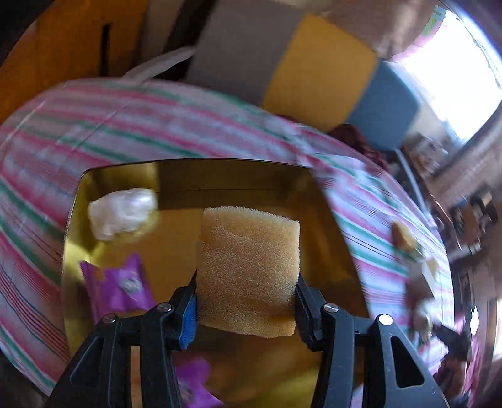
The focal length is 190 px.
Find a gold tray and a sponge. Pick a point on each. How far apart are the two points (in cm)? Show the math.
Gold tray: at (329, 226), depth ≈ 21.9 cm
Sponge: at (247, 269), depth ≈ 9.7 cm
Offset in the image plane ≈ 10.2 cm
Depth offset = 21.9 - 9.7 = 12.2 cm
Total distance = √(offset in the image plane² + depth offset²) = √(10.2² + 12.2²) = 15.9 cm
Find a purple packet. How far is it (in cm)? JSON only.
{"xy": [117, 287], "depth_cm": 12.2}
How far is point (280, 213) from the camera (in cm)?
25.1
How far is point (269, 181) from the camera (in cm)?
24.2
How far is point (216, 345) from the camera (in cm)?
15.5
